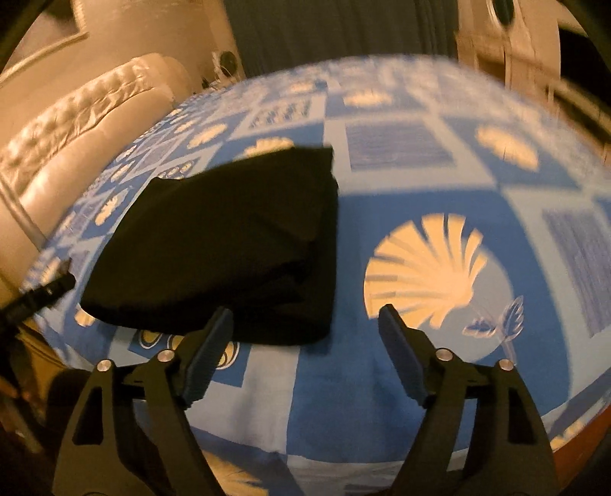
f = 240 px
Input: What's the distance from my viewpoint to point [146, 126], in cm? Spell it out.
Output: one hundred two centimetres
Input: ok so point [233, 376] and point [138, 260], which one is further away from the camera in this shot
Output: point [138, 260]
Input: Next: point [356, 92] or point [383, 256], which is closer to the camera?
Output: point [383, 256]
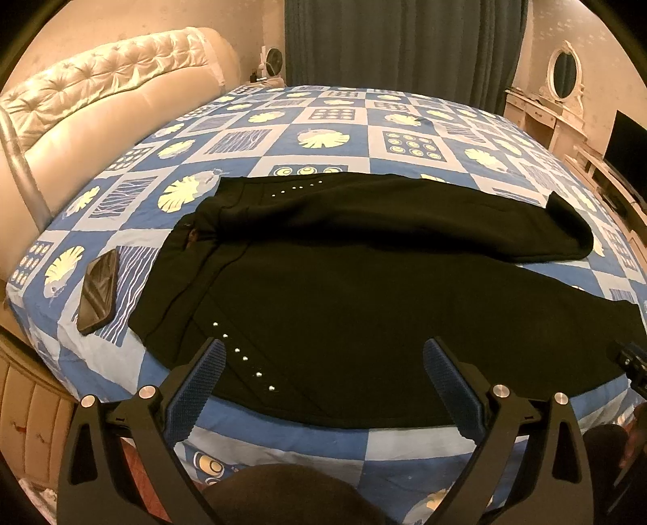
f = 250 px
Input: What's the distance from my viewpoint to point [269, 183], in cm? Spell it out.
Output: thirty-eight centimetres
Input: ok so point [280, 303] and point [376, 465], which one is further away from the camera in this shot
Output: point [280, 303]
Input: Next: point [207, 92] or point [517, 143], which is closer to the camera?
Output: point [517, 143]
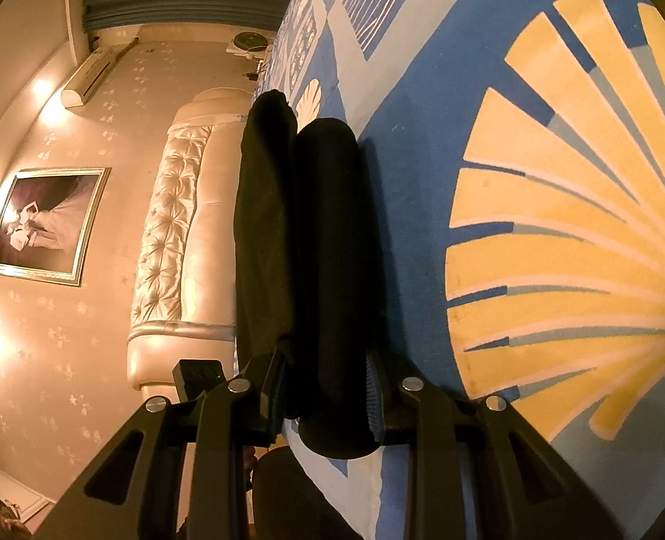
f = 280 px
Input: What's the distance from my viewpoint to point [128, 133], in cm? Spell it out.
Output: one hundred forty-nine centimetres
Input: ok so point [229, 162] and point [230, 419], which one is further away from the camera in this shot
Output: point [229, 162]
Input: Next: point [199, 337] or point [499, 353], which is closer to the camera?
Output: point [499, 353]
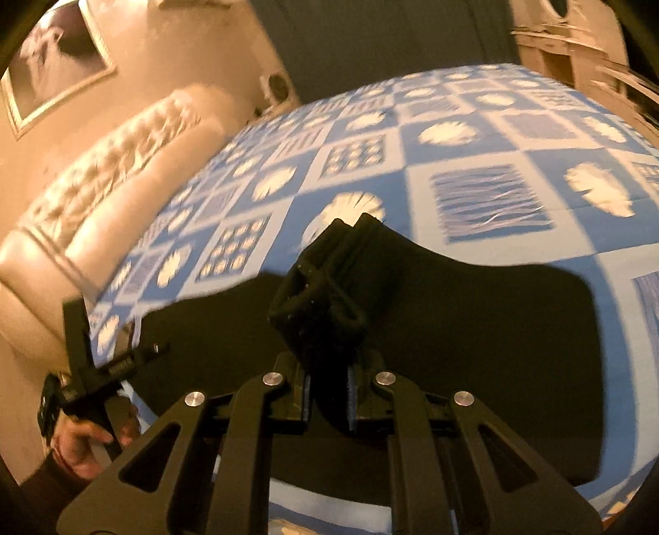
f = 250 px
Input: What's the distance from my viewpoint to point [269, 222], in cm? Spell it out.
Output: forty-six centimetres
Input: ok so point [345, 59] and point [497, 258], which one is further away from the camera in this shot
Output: point [345, 59]
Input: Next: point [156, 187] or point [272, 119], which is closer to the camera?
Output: point [156, 187]
